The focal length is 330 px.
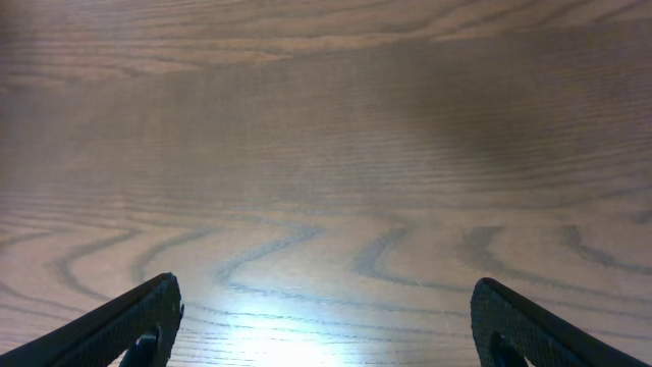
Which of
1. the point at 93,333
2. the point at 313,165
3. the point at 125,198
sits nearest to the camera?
the point at 93,333

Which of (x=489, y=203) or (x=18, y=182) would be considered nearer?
(x=489, y=203)

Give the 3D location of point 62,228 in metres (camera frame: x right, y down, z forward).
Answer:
(-0.293, 0.053, 0.369)

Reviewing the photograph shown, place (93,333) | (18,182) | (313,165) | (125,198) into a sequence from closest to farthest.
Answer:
(93,333), (313,165), (125,198), (18,182)

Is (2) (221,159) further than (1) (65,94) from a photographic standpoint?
No

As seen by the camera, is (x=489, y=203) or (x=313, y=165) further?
(x=313, y=165)

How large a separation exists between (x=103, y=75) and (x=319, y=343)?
0.389m

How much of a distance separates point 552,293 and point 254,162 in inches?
11.34

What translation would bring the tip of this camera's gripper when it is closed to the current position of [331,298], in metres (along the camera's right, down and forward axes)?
(0.008, 0.070, 0.204)

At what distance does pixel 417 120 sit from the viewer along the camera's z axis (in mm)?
311

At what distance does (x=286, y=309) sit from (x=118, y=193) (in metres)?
0.226

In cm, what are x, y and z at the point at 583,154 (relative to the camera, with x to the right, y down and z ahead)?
(22.2, -2.3, 27.8)

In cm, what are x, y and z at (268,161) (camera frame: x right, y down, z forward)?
(-5.5, -2.0, 33.3)

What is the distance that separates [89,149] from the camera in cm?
38.0

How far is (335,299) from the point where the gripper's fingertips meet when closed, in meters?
0.216

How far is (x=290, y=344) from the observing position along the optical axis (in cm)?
30.0

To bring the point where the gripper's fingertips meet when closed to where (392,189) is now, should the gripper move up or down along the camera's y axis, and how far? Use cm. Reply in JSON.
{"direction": "up", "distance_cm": 2.8}

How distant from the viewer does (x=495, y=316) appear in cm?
8.3

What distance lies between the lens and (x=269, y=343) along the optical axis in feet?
0.996

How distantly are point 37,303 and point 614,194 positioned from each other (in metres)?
0.575

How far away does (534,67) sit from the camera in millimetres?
298

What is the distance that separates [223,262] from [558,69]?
1.178 ft

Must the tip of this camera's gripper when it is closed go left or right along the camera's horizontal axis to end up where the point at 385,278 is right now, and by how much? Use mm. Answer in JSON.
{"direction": "right", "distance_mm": 56}

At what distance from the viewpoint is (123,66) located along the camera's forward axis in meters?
0.390

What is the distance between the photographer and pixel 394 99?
0.318 m

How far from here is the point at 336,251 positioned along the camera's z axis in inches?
12.02

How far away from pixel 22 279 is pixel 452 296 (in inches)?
17.99
